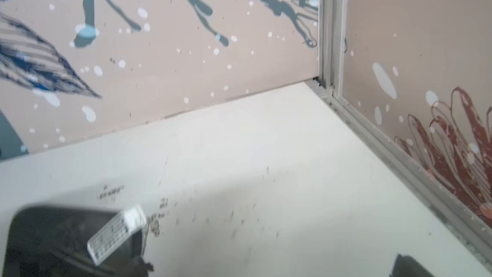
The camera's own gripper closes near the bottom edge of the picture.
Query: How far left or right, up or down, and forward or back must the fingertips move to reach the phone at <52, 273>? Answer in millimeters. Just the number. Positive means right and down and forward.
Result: -104, 25, 16
